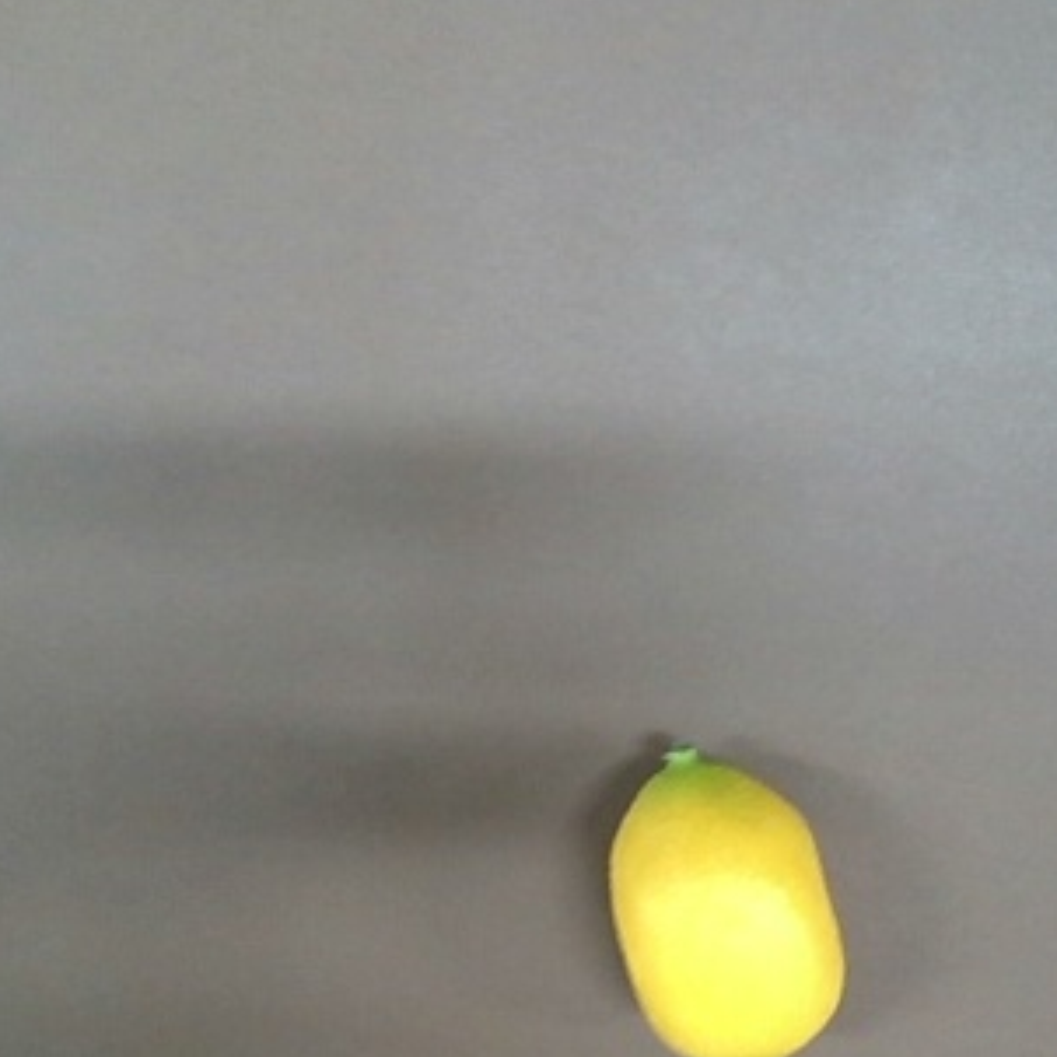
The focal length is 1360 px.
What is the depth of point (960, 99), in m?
0.367
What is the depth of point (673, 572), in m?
0.393
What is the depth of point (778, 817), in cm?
36.5
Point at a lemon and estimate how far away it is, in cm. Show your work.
Position in the image: (729, 929)
Opposite edges: (622, 937), (824, 881)
Size in pixels = √((824 - 622)² + (937 - 881)²) = 210 px
Actual size ≈ 5.6 cm
Distance = focal length · actual size / size in pixels = 1360 · 5.6 / 210 = 36.3 cm
